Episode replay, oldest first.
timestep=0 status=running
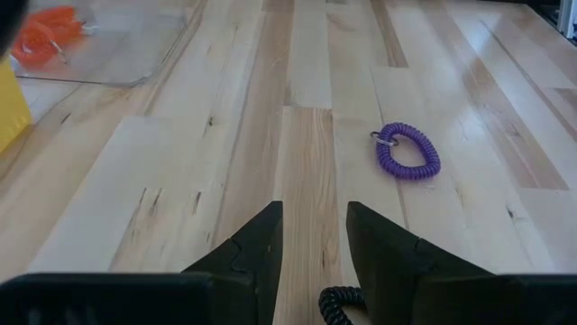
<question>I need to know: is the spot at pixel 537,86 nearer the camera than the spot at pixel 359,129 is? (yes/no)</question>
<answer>no</answer>
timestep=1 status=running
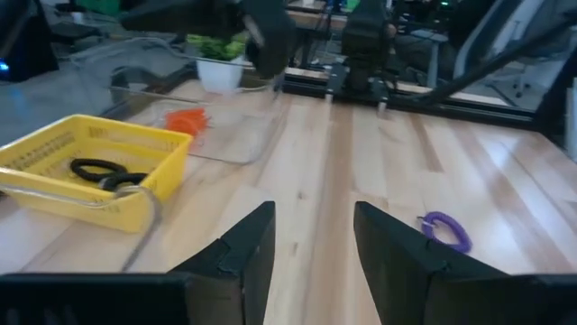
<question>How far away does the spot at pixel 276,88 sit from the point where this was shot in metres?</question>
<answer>0.626 m</answer>
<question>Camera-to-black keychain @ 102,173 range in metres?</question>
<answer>0.336 m</answer>
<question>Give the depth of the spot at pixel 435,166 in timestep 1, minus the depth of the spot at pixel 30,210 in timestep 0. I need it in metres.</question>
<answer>0.243 m</answer>
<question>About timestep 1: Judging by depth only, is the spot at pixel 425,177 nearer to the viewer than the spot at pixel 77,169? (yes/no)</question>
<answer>no</answer>
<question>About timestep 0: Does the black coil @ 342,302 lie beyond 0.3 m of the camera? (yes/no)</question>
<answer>no</answer>
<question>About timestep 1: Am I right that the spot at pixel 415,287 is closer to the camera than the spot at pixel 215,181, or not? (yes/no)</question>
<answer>yes</answer>
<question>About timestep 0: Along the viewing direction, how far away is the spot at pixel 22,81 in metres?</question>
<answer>0.262 m</answer>
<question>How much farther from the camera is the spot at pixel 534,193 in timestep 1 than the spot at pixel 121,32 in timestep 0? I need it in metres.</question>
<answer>0.059 m</answer>
